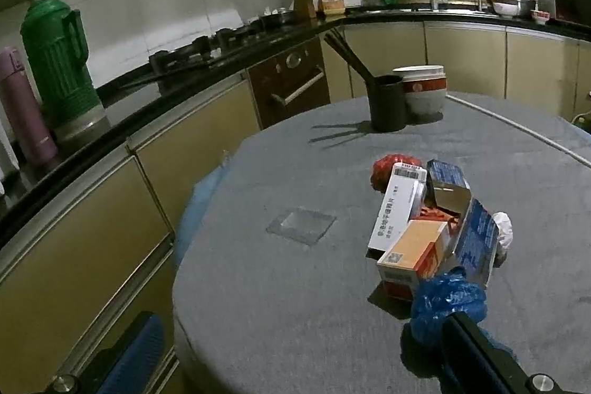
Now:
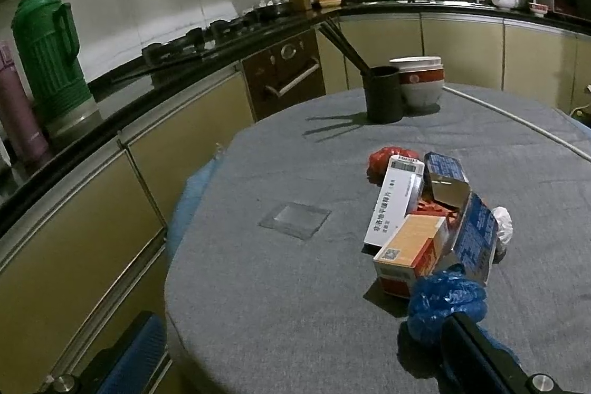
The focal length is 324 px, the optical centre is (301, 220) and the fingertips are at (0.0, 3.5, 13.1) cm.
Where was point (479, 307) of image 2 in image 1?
[479, 308]
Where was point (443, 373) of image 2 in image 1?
[444, 373]
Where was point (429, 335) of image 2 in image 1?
[430, 336]
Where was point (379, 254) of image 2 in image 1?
[383, 258]
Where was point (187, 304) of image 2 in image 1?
[195, 308]
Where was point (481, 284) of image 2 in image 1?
[482, 287]
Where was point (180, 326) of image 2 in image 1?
[189, 329]
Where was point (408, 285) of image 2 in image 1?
[411, 289]
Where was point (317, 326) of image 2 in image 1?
[323, 329]
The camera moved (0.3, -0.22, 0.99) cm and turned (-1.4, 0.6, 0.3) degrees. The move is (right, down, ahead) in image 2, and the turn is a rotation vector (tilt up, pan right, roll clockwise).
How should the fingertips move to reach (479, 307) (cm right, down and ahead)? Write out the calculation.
In image 1: (479, 308)
Lens distortion: too large to triangulate
Depth ≈ 22.5 cm
Right of the camera ≈ 14.3 cm
Down from the camera ≈ 7.0 cm
From the fingertips = (right, down, depth) - fingertips = (14.3, 7.0, 22.5) - (0.0, 3.5, 13.1) = (14.3, 3.5, 9.4) cm
Would closing now pinch that exact spot? no
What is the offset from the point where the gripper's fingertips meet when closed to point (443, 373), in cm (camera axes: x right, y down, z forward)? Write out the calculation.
In image 1: (444, 373)
Lens distortion: too large to triangulate
Depth ≈ 23.7 cm
Right of the camera ≈ 12.2 cm
Down from the camera ≈ 13.1 cm
From the fingertips = (right, down, depth) - fingertips = (12.2, 13.1, 23.7) - (0.0, 3.5, 13.1) = (12.2, 9.6, 10.6) cm
Would closing now pinch that exact spot? no
